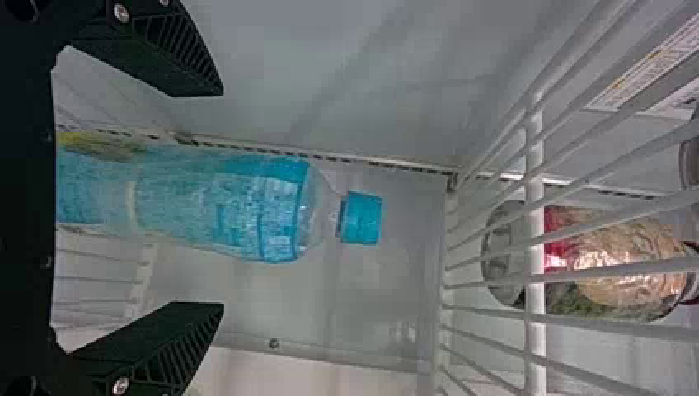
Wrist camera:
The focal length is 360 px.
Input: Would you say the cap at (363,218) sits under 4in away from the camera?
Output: no
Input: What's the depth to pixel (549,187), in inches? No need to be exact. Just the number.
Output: 14
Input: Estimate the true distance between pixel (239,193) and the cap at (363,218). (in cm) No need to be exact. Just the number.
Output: 7
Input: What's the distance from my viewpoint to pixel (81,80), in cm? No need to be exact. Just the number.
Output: 26
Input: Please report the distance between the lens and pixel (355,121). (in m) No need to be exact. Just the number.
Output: 0.28
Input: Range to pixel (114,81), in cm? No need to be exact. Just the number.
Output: 26
